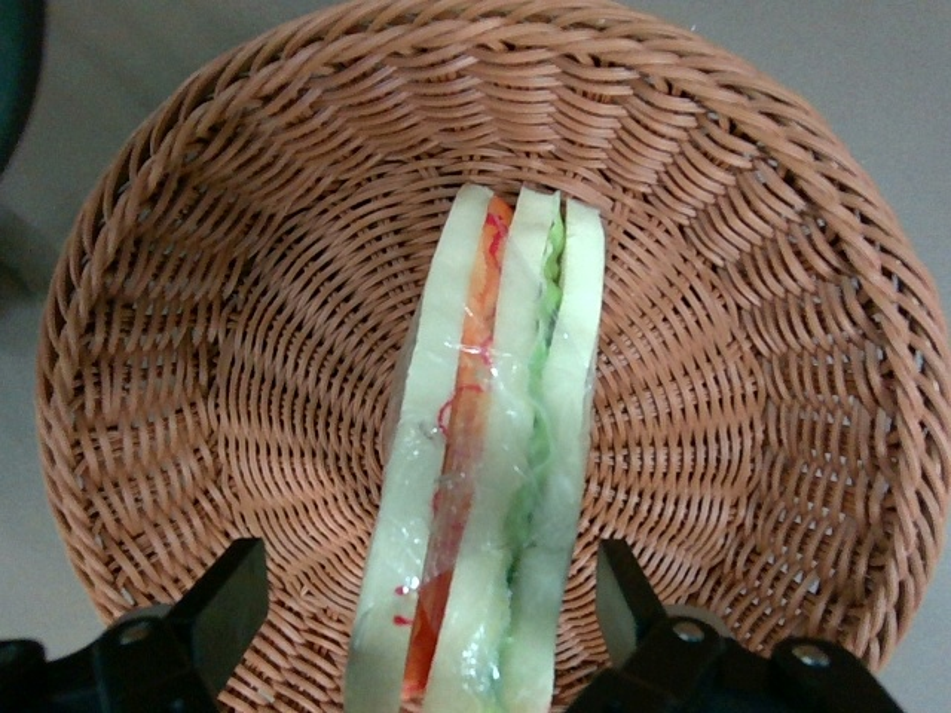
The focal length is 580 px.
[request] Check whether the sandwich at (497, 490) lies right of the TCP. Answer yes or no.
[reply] Yes
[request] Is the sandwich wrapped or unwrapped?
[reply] The sandwich is wrapped in clear plastic.
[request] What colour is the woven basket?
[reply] Light brown
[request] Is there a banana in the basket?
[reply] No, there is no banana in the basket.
